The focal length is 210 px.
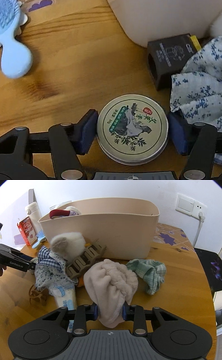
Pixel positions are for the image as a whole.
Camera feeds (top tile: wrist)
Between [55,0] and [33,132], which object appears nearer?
[33,132]

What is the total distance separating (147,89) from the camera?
0.186 m

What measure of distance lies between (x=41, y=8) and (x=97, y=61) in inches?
4.47

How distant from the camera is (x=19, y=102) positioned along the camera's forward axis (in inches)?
7.50

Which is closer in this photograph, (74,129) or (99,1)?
(74,129)

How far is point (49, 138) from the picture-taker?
0.092m

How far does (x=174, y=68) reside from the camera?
0.152m

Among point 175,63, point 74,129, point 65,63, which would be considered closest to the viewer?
point 74,129

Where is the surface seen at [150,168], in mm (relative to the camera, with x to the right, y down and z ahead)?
(30, 63, 156)

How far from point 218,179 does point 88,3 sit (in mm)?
236

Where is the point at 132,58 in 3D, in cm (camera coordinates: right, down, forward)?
(2.0, -3.0, 20.1)

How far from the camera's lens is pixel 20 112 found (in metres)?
0.186

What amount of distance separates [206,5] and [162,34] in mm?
45

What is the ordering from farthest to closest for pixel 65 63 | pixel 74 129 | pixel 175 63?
pixel 65 63 → pixel 175 63 → pixel 74 129

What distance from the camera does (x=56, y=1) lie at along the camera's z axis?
0.245 metres

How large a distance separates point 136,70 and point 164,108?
4.6 cm

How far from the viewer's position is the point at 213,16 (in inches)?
5.86

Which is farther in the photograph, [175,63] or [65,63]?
[65,63]

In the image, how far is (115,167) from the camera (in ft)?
0.518

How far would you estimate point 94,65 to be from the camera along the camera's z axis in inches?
7.91

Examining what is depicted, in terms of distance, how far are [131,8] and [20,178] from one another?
0.443ft

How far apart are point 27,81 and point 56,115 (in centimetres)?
4.9

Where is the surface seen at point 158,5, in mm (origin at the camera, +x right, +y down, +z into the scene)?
(32, -57, 131)
